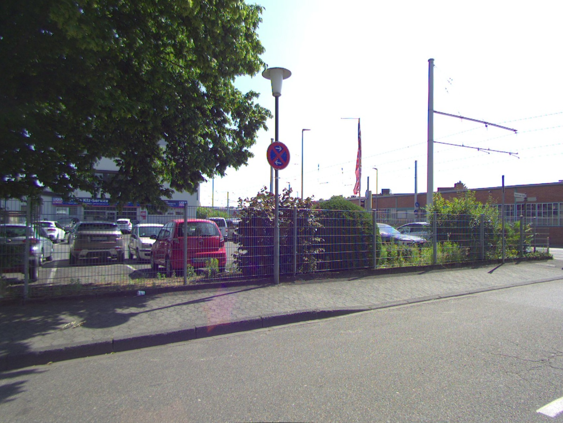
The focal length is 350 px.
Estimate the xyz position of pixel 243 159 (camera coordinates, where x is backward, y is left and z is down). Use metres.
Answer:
(-8.56, 0.95, -1.24)

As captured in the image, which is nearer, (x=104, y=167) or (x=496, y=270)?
(x=496, y=270)

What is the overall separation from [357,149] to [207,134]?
52.0ft

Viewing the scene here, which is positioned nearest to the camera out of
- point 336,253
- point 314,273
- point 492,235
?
point 314,273

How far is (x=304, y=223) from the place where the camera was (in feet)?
27.8

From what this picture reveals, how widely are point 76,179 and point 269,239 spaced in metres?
4.17

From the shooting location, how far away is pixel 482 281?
8675 mm

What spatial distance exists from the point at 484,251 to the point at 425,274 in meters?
4.61

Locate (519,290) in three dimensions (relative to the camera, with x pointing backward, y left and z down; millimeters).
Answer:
(-7520, -5135, 1645)

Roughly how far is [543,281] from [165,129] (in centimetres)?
962

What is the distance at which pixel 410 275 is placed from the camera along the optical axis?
28.9 feet

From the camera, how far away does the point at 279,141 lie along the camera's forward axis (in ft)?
24.9

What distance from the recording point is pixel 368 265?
9096 mm

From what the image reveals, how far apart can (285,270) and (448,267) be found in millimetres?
5172

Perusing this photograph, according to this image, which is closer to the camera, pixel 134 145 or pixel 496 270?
pixel 134 145

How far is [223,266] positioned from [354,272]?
341 centimetres

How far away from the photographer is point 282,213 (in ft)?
31.0

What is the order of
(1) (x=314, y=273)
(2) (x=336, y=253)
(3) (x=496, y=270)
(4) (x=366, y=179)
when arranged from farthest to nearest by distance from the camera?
(4) (x=366, y=179)
(3) (x=496, y=270)
(2) (x=336, y=253)
(1) (x=314, y=273)

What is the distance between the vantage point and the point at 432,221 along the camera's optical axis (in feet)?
42.6

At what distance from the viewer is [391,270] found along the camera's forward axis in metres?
9.31

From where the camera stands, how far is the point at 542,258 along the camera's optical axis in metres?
13.0

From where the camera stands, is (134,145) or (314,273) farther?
(314,273)

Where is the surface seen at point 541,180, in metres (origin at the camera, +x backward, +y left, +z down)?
(-31.55, -23.47, -2.69)
